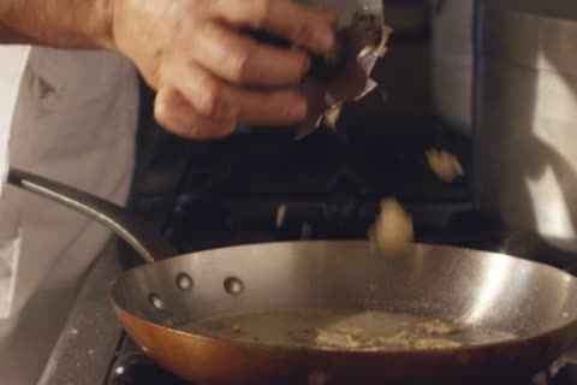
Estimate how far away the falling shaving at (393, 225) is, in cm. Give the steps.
Edges: (391, 197), (391, 253)
Actual size: about 3.5 cm
Size in the image = 253 - 197 = 56 px
Focal length: about 1710 px
Distance = focal length * actual size / size in the image = 1710 * 3.5 / 56 = 106.9 cm
